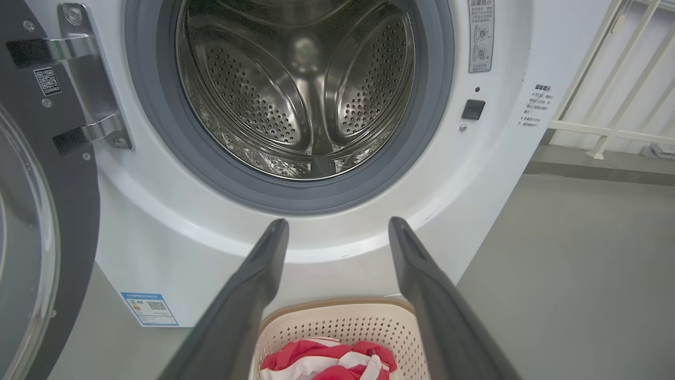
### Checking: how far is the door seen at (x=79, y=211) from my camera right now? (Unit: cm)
The camera is 24.4cm from the door seen at (x=79, y=211).

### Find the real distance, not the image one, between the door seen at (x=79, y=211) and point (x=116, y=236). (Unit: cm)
12.3cm

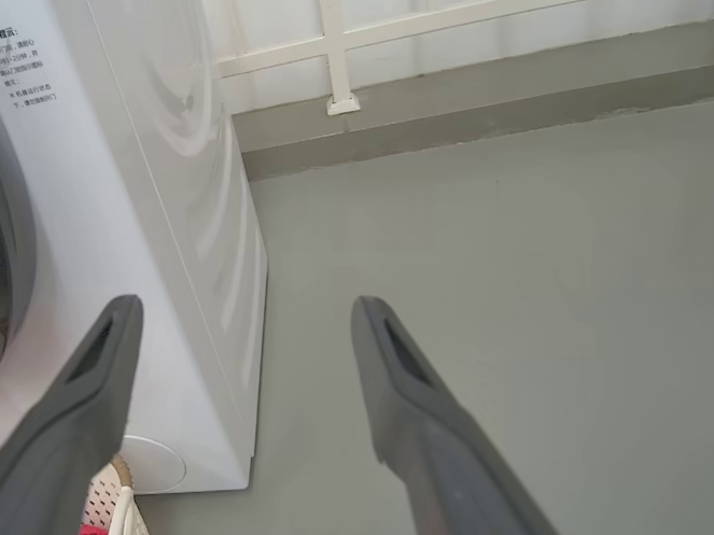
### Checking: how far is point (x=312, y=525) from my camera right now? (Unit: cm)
The camera is 55.8cm from point (x=312, y=525).

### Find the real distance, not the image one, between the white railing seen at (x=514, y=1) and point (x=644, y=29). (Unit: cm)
38.0cm

